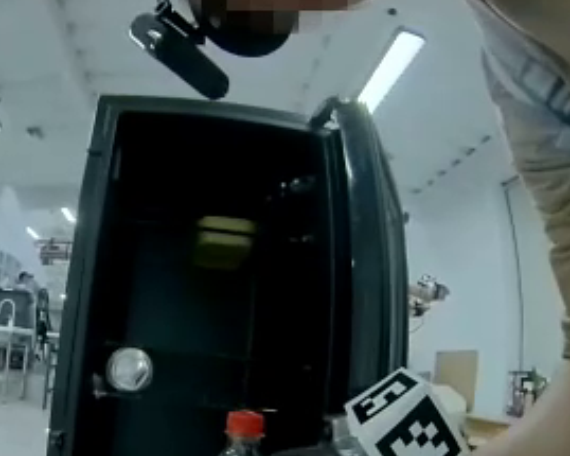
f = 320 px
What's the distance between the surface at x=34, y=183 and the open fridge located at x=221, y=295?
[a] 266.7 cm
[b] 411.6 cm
b
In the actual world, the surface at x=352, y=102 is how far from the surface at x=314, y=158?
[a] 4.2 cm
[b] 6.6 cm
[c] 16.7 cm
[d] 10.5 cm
d
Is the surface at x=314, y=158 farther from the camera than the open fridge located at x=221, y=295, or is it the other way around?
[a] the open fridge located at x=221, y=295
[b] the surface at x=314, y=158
a
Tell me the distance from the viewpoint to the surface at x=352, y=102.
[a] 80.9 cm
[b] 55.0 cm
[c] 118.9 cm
b
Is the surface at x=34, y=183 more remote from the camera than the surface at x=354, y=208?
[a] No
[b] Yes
b
